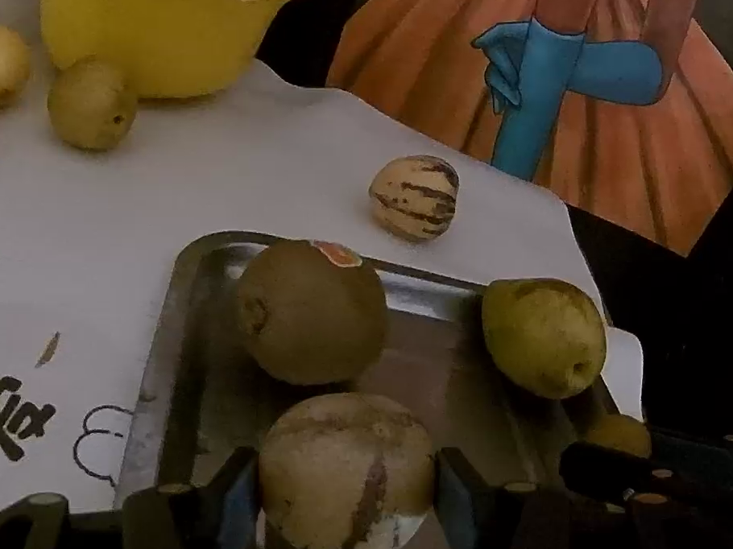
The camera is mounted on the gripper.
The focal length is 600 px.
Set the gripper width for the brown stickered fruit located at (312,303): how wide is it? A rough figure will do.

My estimate is 6 centimetres.

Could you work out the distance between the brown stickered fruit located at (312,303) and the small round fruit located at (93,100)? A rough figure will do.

Roughly 19 centimetres.

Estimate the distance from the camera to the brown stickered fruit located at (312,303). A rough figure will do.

20 centimetres.

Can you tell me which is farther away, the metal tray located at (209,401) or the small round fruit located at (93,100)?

The small round fruit is deeper.

